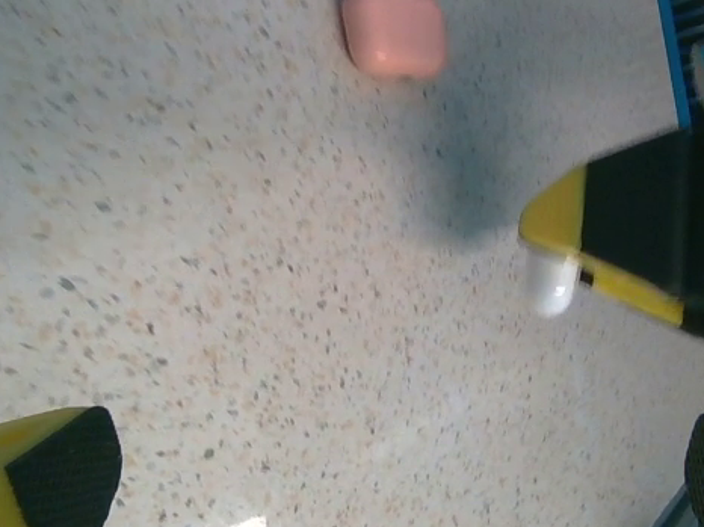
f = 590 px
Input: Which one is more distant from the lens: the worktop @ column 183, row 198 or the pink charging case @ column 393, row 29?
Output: pink charging case
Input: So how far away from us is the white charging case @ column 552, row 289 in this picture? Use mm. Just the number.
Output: 236
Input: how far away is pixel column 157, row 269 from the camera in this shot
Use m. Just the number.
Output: 0.202
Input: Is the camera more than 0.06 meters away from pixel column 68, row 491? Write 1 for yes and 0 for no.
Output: 1
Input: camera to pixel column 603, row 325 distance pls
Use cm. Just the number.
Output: 41.2
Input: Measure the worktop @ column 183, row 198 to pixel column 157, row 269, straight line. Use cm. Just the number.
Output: 2.7
